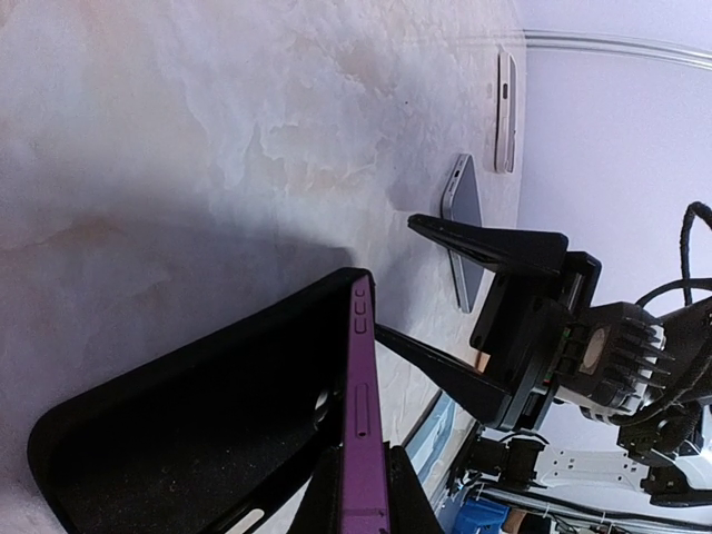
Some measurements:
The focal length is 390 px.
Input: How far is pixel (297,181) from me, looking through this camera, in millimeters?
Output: 137
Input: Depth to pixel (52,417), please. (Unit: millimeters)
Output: 67
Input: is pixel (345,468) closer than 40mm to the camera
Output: no
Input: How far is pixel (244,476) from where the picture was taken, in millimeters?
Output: 121
